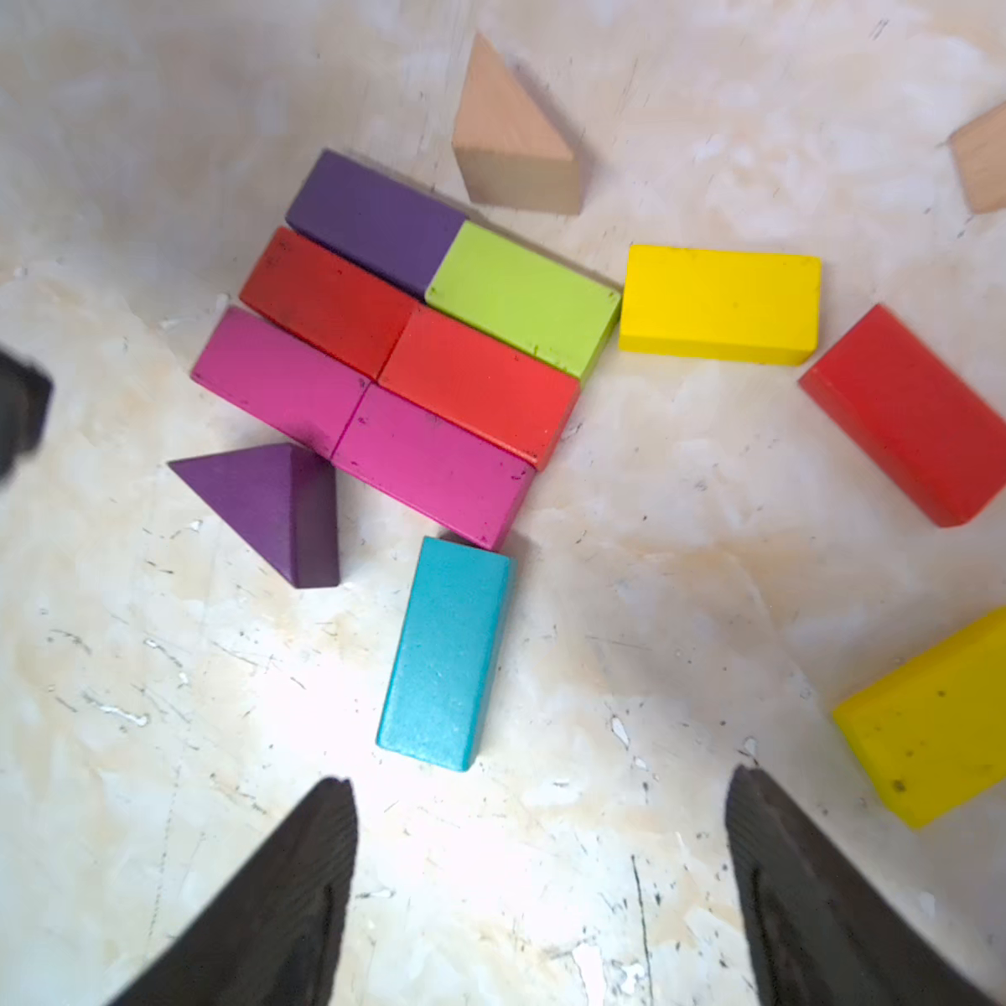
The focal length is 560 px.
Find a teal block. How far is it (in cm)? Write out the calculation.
Location: (446, 652)
Edge pixels: (399, 641), (496, 664)
Span in pixels = √((496 - 399)² + (664 - 641)²) = 100 px
Real span ≈ 3.1 cm
Distance = focal length × real span / span in pixels = 560 × 3.1 / 100 = 17.4 cm
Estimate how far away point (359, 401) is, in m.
0.189
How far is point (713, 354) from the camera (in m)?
0.187
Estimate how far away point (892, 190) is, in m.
0.196
